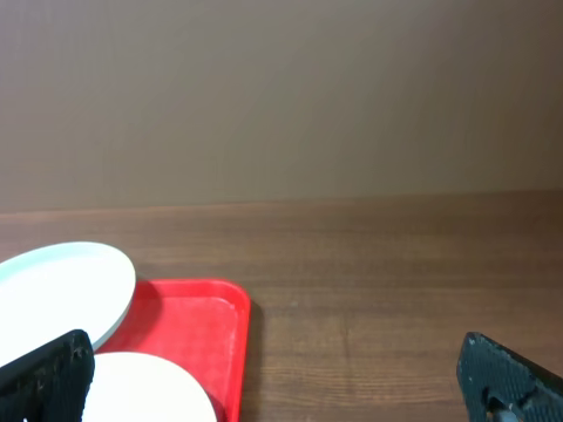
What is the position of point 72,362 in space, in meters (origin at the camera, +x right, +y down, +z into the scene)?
(-0.047, 0.034, 0.085)

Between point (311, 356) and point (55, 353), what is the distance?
0.276 m

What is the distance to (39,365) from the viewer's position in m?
0.073

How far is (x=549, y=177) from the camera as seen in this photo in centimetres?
61.9

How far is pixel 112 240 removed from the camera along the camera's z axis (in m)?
0.523

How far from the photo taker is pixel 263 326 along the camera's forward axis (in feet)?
1.193

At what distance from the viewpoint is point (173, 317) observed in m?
0.374

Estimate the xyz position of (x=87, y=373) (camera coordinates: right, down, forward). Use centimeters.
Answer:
(-4.8, 4.0, 9.2)

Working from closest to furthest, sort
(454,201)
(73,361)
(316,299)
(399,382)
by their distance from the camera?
(73,361), (399,382), (316,299), (454,201)

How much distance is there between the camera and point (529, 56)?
53.3cm

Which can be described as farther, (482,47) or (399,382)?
(482,47)

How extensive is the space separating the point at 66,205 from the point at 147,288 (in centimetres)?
32.5

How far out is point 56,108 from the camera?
0.555m

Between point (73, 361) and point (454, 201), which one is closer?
point (73, 361)

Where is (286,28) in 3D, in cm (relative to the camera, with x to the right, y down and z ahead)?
(0.7, -24.7, 51.1)

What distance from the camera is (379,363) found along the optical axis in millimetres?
318

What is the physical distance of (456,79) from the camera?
0.545 meters

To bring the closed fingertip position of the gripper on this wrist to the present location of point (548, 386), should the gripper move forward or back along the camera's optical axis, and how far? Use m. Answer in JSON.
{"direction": "back", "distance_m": 0.028}

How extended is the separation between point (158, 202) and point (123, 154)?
0.094 meters

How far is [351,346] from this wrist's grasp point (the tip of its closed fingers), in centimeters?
26.4

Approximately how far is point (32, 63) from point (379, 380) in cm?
59.2

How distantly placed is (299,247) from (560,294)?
0.282 m

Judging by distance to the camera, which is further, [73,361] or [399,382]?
[399,382]

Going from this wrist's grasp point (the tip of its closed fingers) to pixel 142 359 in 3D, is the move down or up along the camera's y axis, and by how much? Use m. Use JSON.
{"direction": "down", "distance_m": 0.083}

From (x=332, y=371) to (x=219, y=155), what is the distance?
38.1 cm

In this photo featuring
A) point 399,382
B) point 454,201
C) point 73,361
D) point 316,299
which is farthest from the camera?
point 454,201

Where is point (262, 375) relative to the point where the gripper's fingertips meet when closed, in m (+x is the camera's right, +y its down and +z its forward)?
(-0.014, 0.100, 0.216)
